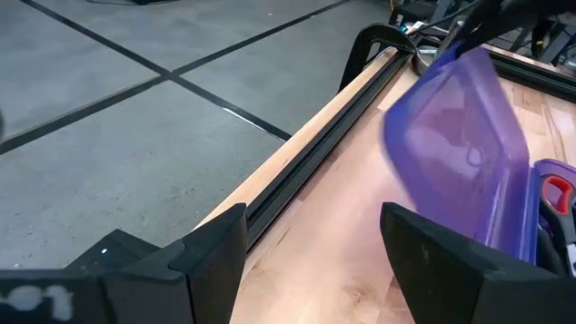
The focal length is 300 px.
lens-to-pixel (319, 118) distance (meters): 0.3
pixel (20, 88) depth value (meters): 1.6
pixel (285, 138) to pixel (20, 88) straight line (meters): 1.5
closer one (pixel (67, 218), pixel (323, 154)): pixel (323, 154)
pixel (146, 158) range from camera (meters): 1.4
